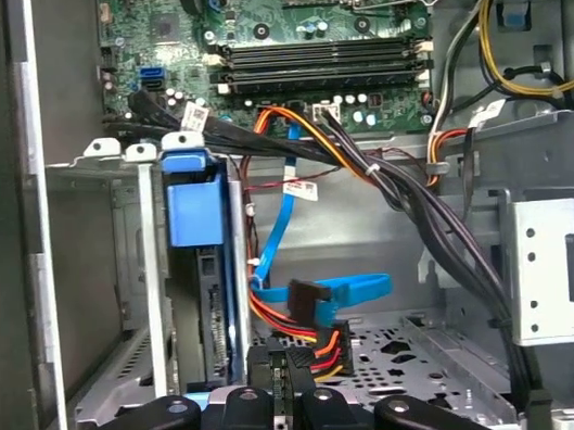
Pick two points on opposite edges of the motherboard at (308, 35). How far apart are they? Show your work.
Real size ≈ 24.4 cm
Edge pixels: (100, 35), (429, 35)
Size in pixels = 429 - 100 = 329 px
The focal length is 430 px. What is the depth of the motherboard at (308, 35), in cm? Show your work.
Depth = focal length · real size / size in pixels = 430 · 24.4 / 329 = 31.9 cm
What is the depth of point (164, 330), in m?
0.189
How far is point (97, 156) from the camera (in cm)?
18.2
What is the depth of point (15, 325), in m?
0.166
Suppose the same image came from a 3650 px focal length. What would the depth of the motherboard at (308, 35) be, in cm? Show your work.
Depth = focal length · real size / size in pixels = 3650 · 24.4 / 329 = 270.7 cm
